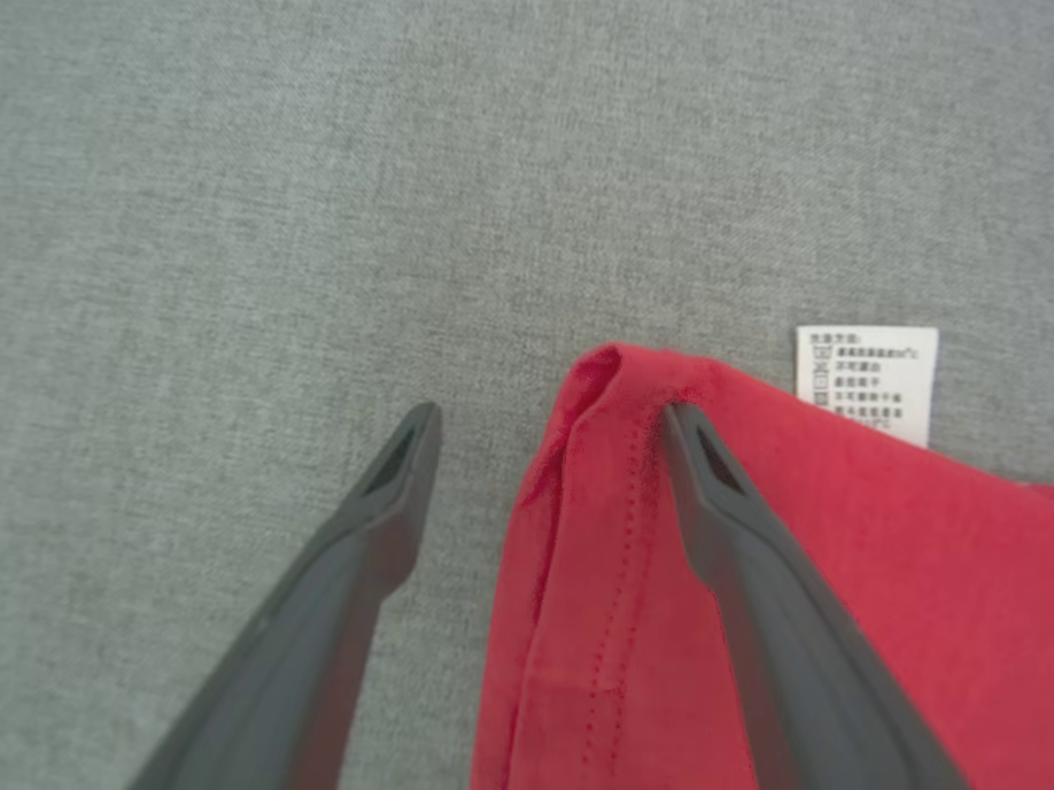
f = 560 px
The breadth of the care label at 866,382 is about 1.8 centimetres.
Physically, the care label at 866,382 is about 2.6 centimetres in length.
